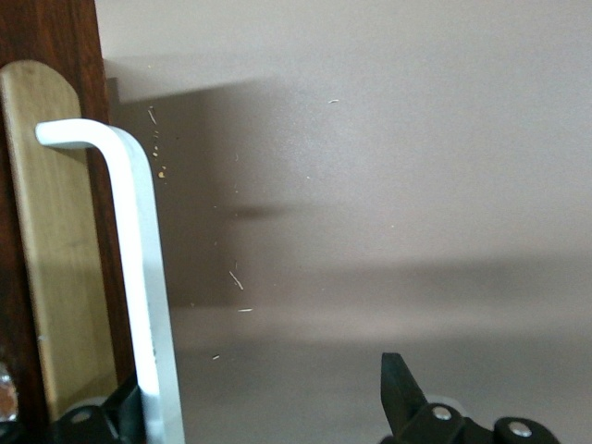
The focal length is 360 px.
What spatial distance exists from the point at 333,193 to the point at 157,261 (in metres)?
0.16

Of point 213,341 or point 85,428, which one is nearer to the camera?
point 85,428

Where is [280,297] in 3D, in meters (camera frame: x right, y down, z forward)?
(-0.014, 0.054, 0.272)

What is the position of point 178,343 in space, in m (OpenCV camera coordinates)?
(-0.099, 0.096, 0.292)

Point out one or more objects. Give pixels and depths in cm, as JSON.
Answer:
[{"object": "white handle", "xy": [140, 277], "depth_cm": 11.3}]

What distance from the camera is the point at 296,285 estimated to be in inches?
10.58

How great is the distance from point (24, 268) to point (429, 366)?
247 millimetres

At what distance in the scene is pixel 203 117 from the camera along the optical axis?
0.882ft

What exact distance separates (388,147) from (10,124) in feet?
0.67

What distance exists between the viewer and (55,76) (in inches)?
5.20

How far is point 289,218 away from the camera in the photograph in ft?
0.87

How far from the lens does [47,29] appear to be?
13.5 centimetres

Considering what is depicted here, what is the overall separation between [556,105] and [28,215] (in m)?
0.28

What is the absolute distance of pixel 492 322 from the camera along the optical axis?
0.804 feet

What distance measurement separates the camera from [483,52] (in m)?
0.23

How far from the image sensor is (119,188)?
0.370 feet

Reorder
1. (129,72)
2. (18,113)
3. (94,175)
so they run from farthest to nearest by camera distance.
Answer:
1. (129,72)
2. (94,175)
3. (18,113)

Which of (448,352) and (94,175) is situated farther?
(448,352)
